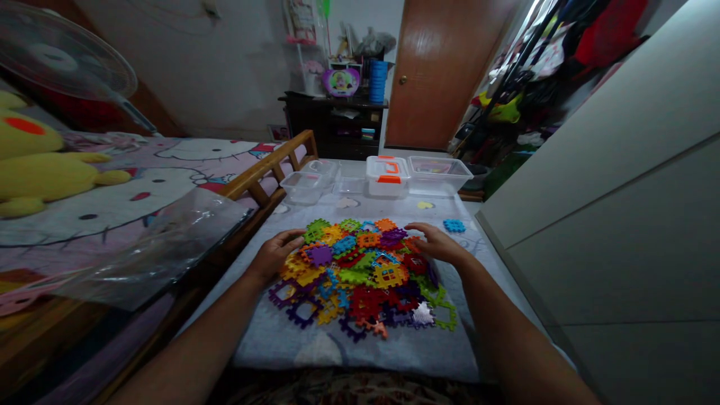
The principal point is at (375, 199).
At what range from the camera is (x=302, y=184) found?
0.614m

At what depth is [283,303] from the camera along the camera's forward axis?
0.316 metres

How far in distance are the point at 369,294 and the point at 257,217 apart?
52.4 centimetres

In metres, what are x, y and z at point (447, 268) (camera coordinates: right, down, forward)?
(0.167, 0.210, 0.403)

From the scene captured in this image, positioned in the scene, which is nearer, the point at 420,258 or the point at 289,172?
the point at 420,258

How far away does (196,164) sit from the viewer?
2.790 ft

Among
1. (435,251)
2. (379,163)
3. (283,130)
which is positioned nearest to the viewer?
(435,251)

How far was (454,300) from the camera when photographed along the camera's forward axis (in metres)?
0.347

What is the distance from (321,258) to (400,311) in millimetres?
196

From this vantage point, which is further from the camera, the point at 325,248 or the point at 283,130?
the point at 283,130

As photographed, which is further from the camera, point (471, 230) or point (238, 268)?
point (471, 230)

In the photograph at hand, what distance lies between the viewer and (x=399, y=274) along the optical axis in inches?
13.21

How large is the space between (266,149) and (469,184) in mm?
1647

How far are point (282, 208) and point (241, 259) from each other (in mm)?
205

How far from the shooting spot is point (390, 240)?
410mm

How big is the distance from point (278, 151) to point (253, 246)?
480 millimetres

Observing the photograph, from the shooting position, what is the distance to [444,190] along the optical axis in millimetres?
665

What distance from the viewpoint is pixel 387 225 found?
49.0 cm

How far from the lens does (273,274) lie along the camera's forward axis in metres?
0.339

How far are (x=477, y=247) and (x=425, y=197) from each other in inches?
10.18

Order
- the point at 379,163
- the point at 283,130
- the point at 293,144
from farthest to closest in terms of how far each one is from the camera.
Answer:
the point at 283,130, the point at 293,144, the point at 379,163

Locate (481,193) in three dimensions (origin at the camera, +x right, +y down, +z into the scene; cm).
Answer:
(93.7, -6.8, 153.9)

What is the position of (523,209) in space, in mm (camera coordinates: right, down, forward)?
(774, 70, 908)
